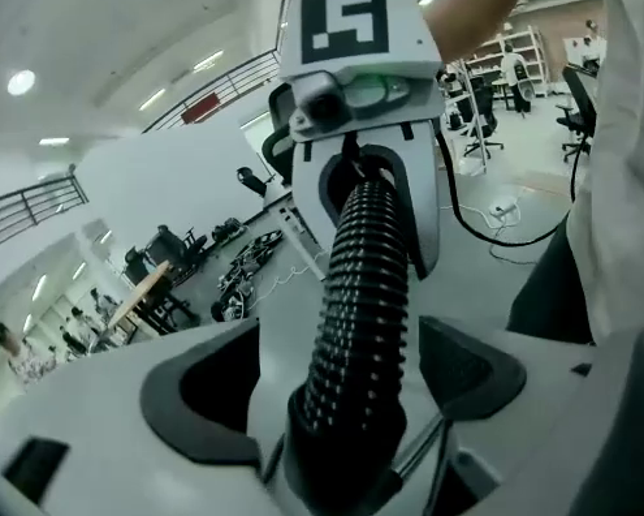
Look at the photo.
How much extra distance from the camera does the spot at pixel (x=191, y=123) have compared with the spot at pixel (x=476, y=241)? No need to be exact. Don't use digits. Answer: three hundred six centimetres
which one closer to camera, the spot at pixel (x=471, y=124) or the spot at pixel (x=273, y=73)? Answer: the spot at pixel (x=471, y=124)
What distance is the spot at pixel (x=185, y=299) from the camera at? No need to be exact. Don't use digits. Answer: three hundred four centimetres
Which one is closer to the lens, the spot at pixel (x=424, y=289) or the spot at pixel (x=325, y=267), in this image? Answer: the spot at pixel (x=424, y=289)
